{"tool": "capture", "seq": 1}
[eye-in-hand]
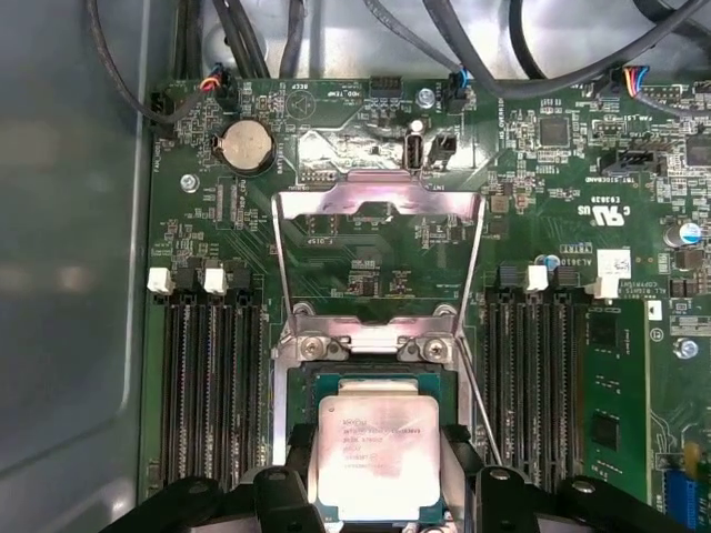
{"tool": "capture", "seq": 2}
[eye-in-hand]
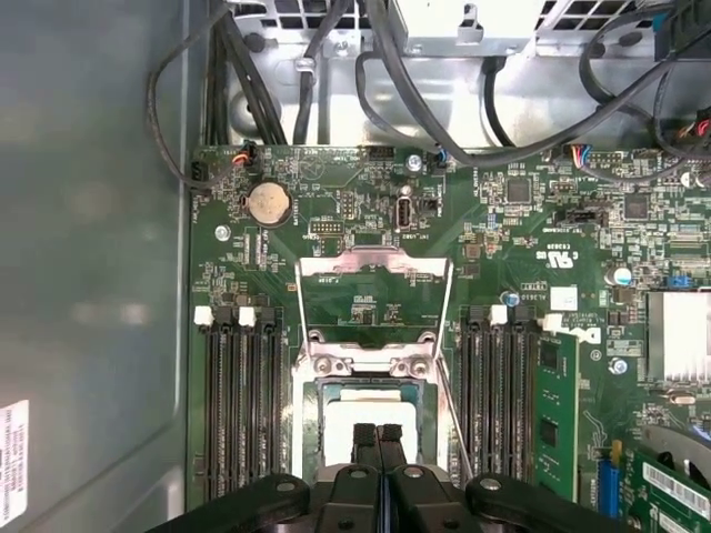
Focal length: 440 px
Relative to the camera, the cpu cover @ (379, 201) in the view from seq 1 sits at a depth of 17 centimeters.
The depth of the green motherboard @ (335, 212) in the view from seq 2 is 22 centimeters.
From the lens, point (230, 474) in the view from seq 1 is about 17 centimeters away.
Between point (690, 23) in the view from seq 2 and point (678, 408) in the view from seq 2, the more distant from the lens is point (678, 408) in the view from seq 2.
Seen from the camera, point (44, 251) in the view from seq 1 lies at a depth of 12 centimeters.
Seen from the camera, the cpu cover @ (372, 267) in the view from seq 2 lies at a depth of 22 centimeters.
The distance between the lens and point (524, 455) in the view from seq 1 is 17 centimeters.
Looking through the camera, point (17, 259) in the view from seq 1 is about 11 centimeters away.
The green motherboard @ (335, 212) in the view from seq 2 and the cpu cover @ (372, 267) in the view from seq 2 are 3 centimeters apart.
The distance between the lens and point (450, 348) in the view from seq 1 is 16 centimeters.
